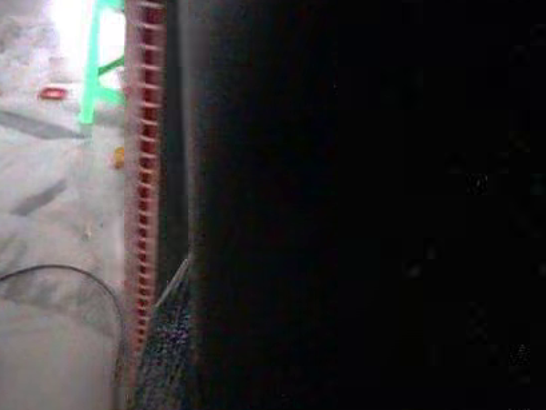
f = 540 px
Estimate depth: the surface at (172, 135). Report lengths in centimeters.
About 48.1 centimeters.
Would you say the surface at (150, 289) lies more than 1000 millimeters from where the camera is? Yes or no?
No.
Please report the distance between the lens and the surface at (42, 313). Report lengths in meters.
About 0.949 meters.
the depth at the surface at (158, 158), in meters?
About 0.504 meters.
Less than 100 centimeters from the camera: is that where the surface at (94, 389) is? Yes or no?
Yes.
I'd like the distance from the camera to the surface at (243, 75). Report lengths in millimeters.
About 52 millimeters.
